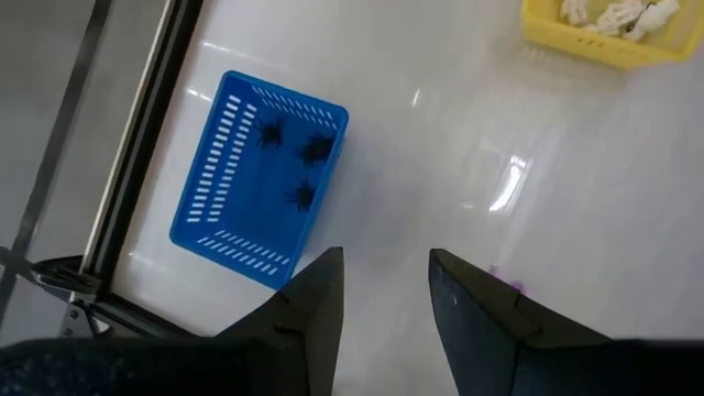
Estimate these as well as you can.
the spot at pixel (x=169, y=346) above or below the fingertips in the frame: Below
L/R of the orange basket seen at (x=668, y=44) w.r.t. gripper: Right
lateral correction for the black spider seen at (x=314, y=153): Left 4.9 centimetres
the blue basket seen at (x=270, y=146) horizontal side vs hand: Left
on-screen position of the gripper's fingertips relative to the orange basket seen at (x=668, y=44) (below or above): Below
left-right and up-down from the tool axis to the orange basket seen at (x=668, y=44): Right 21.0 centimetres, then up 7.5 centimetres
